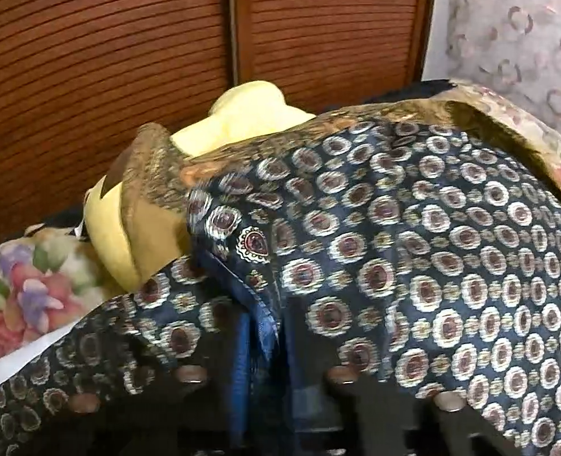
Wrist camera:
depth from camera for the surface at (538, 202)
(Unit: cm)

17.3 centimeters

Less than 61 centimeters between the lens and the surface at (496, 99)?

no

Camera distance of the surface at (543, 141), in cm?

85.7 centimeters

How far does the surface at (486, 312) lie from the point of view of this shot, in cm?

13.6 centimeters

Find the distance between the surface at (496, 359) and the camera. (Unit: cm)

12.7 centimeters

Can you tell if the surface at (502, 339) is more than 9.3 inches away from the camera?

no

